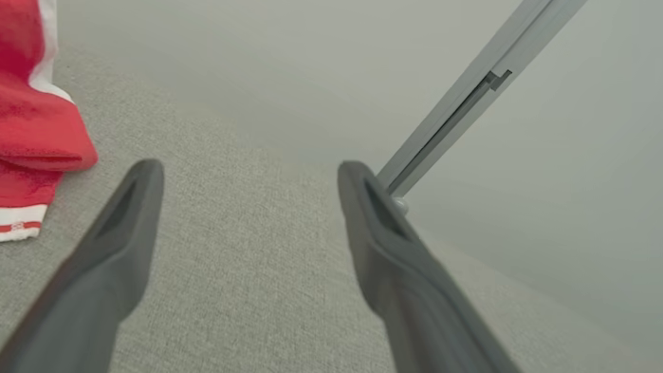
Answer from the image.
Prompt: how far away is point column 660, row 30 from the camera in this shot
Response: approx. 25.3 in

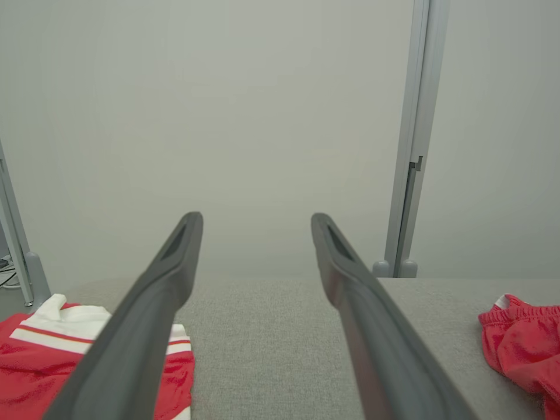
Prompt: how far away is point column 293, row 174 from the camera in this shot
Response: approx. 25.8 in

